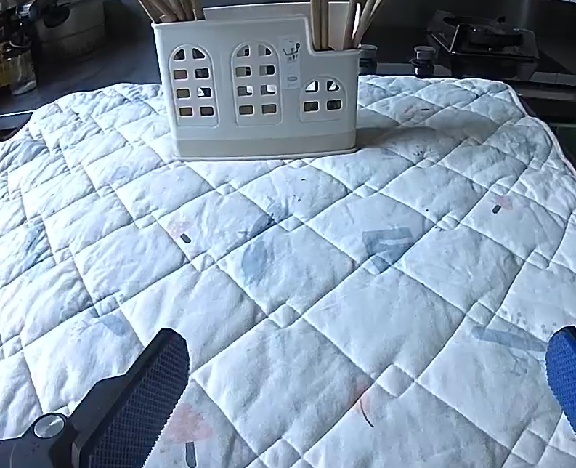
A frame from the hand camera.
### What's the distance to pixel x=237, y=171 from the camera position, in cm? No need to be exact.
42 cm

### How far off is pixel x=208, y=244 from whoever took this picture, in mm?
339 mm

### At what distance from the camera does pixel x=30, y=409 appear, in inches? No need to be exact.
9 in

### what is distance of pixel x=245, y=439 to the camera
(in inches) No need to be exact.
8 in

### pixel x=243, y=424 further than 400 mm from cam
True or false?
false

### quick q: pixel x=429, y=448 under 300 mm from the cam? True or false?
true

